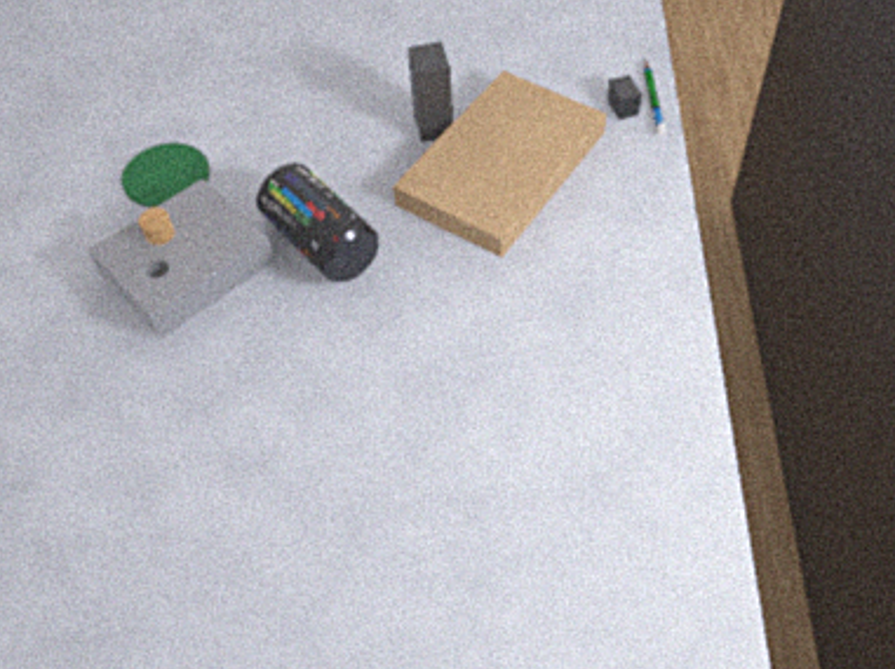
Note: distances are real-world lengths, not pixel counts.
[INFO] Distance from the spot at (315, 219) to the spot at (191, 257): 5in
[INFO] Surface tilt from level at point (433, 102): 90°
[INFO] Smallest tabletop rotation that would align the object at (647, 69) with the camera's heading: 2°
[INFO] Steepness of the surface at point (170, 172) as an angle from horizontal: 0°
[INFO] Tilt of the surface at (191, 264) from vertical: 90°
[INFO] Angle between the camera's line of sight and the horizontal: 55°
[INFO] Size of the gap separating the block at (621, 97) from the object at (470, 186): 1in
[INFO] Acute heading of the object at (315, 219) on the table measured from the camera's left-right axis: 50°
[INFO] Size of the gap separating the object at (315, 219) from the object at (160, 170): 4in
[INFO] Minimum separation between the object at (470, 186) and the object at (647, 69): 2in
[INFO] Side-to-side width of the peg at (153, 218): 1in
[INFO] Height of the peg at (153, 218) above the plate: 1in
